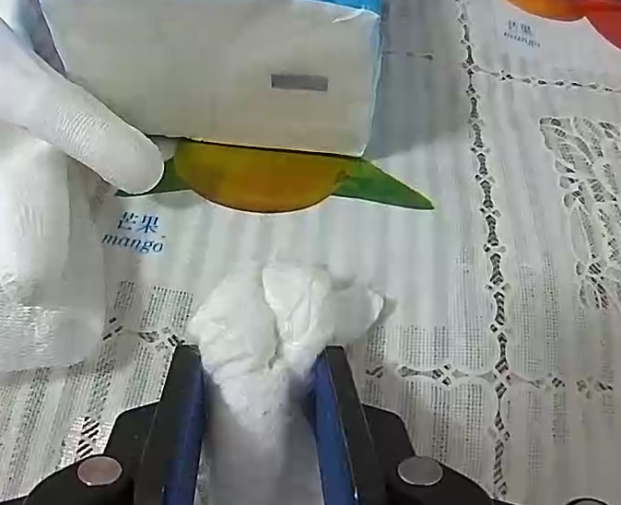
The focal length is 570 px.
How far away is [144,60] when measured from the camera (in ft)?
0.458

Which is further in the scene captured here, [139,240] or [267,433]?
[139,240]

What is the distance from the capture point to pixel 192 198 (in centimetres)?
15.4

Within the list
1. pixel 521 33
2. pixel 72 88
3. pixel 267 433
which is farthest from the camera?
pixel 521 33

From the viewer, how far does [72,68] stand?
5.62 inches

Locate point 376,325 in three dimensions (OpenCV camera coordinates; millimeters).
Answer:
(16, 18, 137)

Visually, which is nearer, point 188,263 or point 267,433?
point 267,433

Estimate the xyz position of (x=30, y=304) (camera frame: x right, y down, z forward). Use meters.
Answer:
(-0.064, 0.013, 0.118)

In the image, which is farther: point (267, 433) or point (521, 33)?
point (521, 33)

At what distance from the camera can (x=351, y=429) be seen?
0.086 m

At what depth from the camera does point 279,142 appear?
16.3 centimetres

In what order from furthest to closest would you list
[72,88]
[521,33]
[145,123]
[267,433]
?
[521,33]
[145,123]
[72,88]
[267,433]

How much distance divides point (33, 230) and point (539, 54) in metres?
0.191

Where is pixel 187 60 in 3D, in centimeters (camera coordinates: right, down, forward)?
(-3.2, -5.0, 13.9)

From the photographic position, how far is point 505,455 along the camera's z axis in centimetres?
12.0

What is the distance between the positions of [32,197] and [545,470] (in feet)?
0.450

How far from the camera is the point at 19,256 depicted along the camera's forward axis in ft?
0.378

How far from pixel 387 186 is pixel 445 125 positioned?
0.035m

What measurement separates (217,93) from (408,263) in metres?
0.068

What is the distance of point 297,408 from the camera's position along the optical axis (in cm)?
11.2

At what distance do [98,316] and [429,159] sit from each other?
10.5 cm

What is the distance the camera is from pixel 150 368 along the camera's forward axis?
12.7 centimetres

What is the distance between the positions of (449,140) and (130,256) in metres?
0.102
